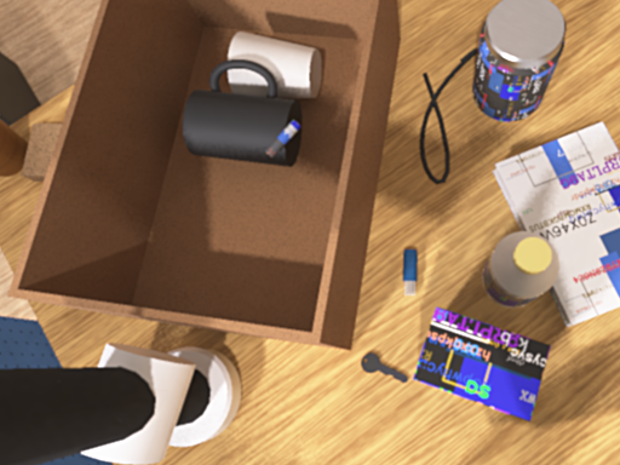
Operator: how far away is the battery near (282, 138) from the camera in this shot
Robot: 0.551 m.
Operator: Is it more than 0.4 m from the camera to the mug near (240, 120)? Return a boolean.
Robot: True
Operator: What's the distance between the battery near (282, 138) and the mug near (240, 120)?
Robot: 0.052 m.
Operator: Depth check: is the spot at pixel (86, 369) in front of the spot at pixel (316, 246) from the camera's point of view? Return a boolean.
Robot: True
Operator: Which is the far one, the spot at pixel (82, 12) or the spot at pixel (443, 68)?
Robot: The spot at pixel (82, 12).
